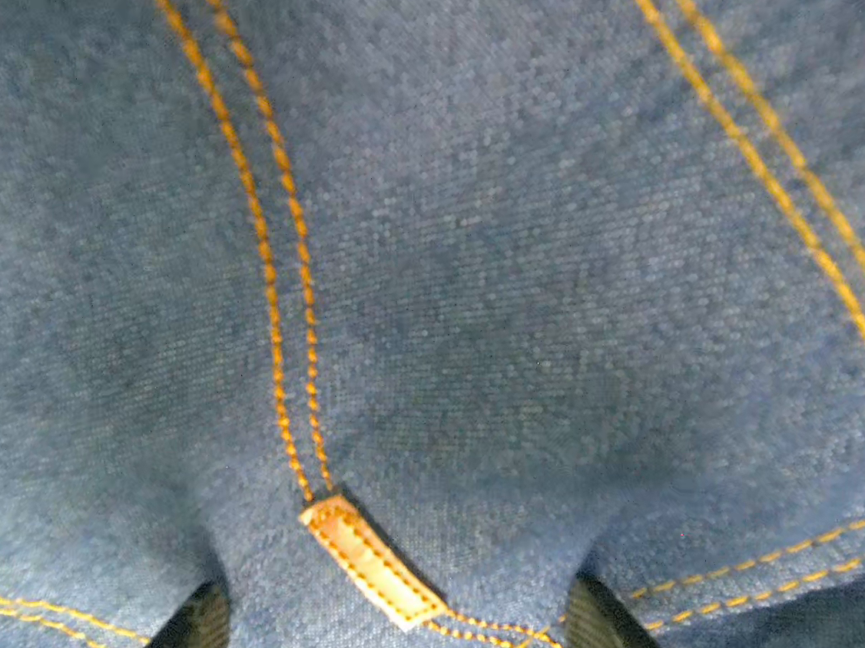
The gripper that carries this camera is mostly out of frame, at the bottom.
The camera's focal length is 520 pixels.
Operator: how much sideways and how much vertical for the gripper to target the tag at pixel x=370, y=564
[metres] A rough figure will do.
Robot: Move the gripper 0.00m left and 0.01m up.
